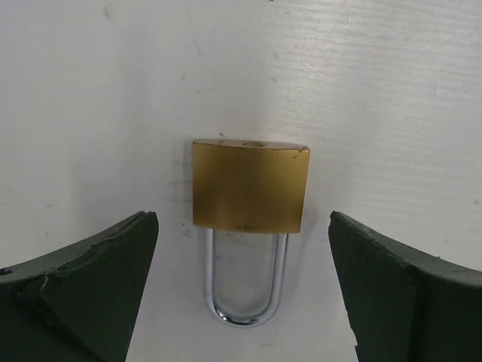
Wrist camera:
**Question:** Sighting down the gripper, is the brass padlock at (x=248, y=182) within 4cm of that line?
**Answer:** Yes

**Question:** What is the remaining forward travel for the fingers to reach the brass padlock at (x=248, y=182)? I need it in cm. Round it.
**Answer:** 1cm

